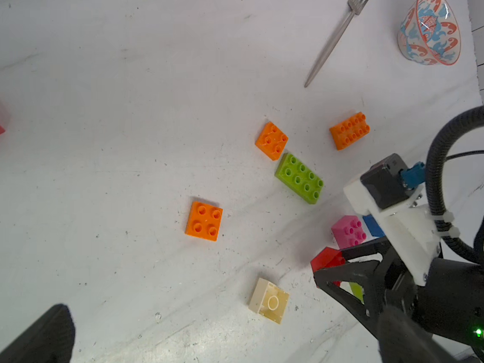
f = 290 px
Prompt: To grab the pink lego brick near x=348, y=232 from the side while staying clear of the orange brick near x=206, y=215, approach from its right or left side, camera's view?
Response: Right.

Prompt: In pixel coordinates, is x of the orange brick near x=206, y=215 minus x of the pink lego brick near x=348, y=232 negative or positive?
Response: Negative.

